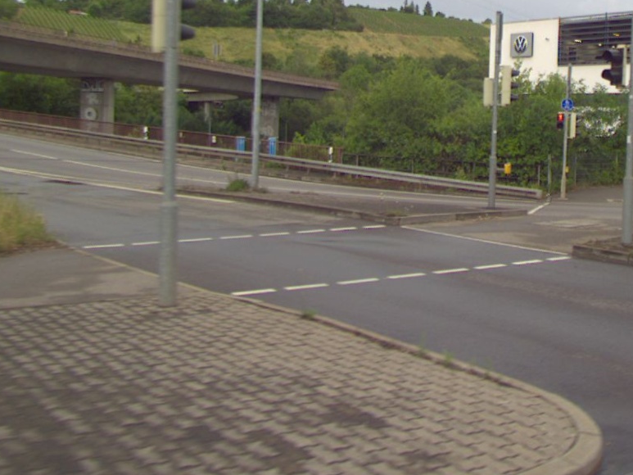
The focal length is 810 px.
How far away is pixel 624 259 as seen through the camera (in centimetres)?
1065

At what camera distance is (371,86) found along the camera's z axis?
3359 centimetres

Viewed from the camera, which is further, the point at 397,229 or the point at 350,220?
the point at 350,220

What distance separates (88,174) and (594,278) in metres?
20.9

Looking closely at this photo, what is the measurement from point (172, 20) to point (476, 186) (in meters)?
23.0

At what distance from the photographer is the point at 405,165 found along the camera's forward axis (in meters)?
32.0

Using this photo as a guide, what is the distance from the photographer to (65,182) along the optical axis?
77.8 ft

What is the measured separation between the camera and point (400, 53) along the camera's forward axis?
110 feet

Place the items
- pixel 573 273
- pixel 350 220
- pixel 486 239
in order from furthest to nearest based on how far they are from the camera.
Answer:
1. pixel 350 220
2. pixel 486 239
3. pixel 573 273

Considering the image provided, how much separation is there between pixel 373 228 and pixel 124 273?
560 cm

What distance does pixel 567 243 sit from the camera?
40.9 feet

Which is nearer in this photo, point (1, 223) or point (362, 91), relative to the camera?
point (1, 223)

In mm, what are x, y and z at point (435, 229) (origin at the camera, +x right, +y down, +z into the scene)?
(2055, -121, 13904)

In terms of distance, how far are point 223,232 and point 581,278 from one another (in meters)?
6.12

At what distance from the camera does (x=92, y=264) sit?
9787 millimetres

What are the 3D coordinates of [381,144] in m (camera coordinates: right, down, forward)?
(2.67, -3.64, 33.07)

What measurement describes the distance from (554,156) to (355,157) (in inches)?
322

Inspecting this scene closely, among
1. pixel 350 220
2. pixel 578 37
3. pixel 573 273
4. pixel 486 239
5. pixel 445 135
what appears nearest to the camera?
pixel 573 273

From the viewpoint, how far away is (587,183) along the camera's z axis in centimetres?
3145

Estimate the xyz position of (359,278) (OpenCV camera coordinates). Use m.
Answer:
(0.50, 0.43, 9.26)

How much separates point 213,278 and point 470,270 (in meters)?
3.04

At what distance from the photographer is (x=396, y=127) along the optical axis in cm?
3197

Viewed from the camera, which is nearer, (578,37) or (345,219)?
(345,219)
